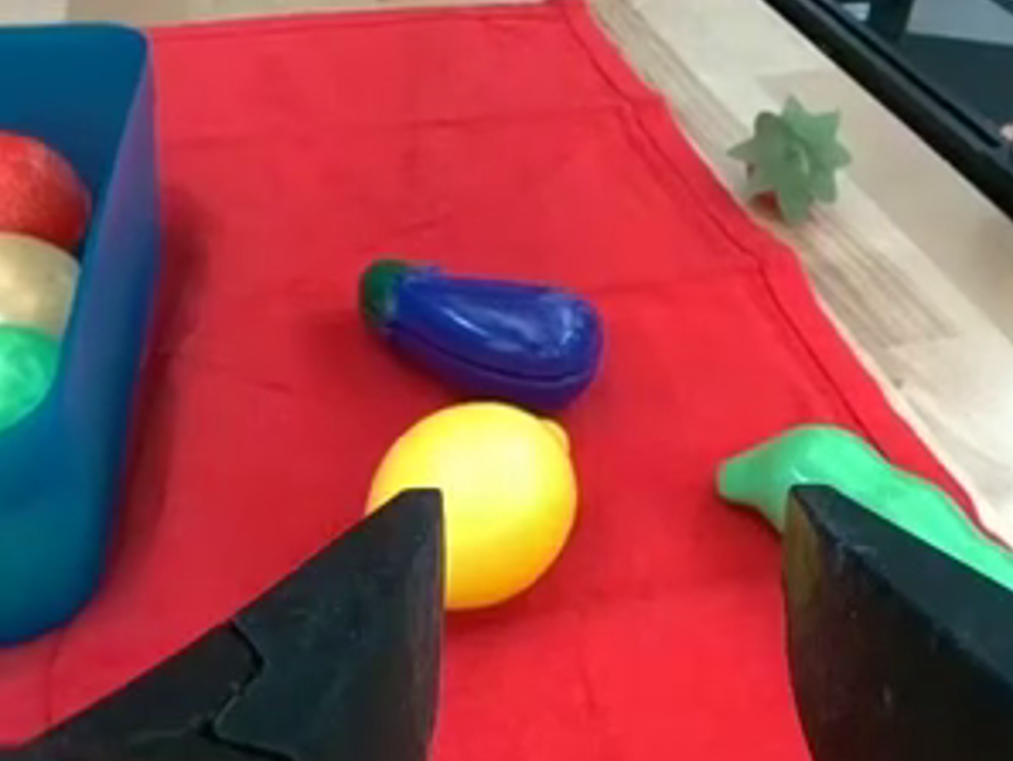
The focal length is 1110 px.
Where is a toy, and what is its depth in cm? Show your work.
Location: (482, 448)
Edges: (424, 420), (545, 568)
Apparent size = sqrt((545 - 424)^2 + (568 - 420)^2) = 191 px
Real size: about 4.1 cm
Distance from the camera = focal length * real size / apparent size = 1110 * 4.1 / 191 = 23.8 cm
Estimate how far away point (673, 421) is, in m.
0.30
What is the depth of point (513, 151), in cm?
41.1
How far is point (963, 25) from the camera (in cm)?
270.1
